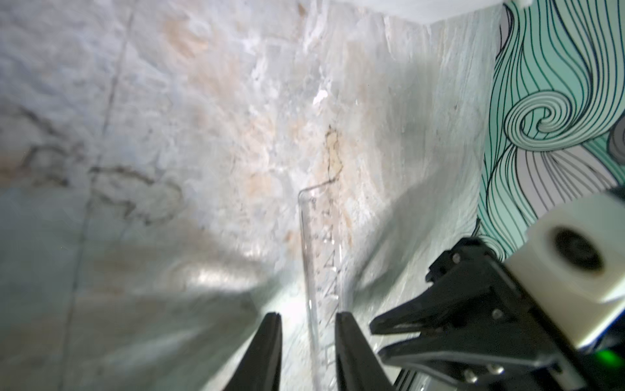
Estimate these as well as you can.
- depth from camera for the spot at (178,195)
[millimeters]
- 70 mm.
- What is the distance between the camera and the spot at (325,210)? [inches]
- 4.8 in.
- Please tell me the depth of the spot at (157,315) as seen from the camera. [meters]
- 0.070 m.
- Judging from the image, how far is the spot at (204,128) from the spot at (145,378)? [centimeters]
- 7.8 cm.
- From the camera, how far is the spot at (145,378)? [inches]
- 2.7 in.
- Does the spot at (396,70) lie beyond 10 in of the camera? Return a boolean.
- False
